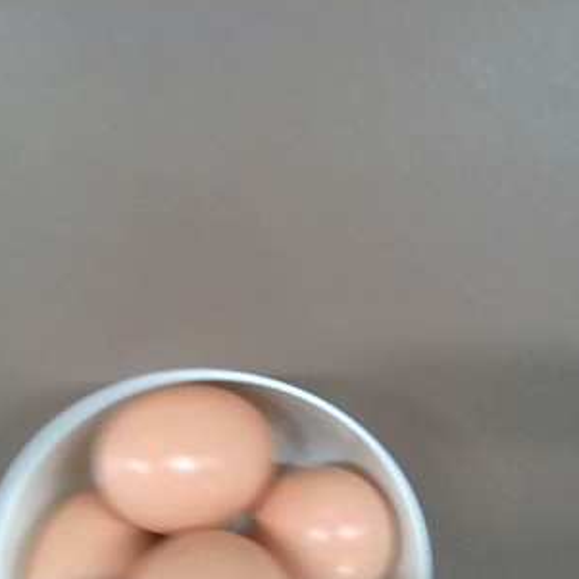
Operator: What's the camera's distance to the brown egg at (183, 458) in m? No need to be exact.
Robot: 0.19m or so.
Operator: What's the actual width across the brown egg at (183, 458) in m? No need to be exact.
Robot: Roughly 0.05m.
